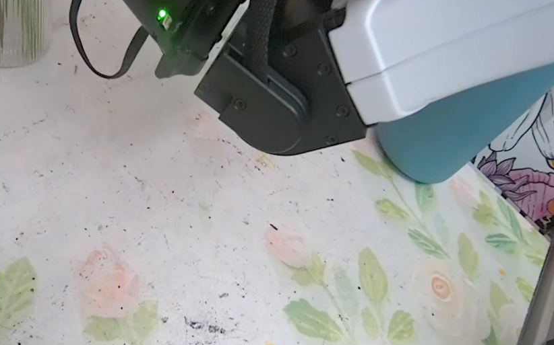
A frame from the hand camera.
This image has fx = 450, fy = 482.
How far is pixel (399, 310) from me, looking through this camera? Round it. Around 42 centimeters.
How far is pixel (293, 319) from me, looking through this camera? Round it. Around 36 centimeters.
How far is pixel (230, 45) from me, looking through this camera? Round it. Around 21 centimeters.
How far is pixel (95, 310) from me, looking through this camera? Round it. Around 28 centimeters.
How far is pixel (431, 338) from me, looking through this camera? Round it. Around 42 centimeters.
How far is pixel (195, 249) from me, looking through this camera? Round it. Around 35 centimeters.
